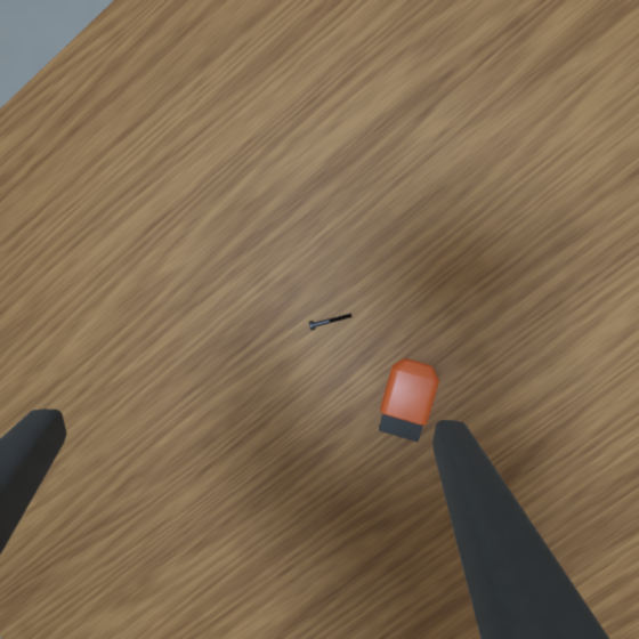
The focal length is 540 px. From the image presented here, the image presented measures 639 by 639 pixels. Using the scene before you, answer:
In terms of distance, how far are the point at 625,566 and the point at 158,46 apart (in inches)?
15.56

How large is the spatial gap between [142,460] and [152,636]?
11.0cm

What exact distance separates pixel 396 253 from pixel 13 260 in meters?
0.23

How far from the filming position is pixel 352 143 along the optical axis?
0.30 m

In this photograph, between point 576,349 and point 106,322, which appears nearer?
point 576,349

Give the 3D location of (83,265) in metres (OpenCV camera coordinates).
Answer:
(-0.142, -0.033, 0.329)

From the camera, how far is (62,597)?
0.34 m

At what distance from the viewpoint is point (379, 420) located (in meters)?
0.31

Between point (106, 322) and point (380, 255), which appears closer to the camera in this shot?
point (380, 255)

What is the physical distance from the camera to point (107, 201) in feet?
1.06

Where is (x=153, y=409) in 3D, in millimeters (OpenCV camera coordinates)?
(-100, 54, 329)

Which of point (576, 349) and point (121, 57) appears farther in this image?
point (121, 57)

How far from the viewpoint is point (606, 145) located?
289mm

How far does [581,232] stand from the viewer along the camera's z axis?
29.3 centimetres

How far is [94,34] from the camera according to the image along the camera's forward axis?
32.0cm

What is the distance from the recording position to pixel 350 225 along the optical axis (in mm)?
308

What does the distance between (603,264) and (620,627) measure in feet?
0.66

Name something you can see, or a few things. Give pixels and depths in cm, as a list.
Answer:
- bolt (328, 321): 30.8 cm
- plug (407, 398): 29.3 cm
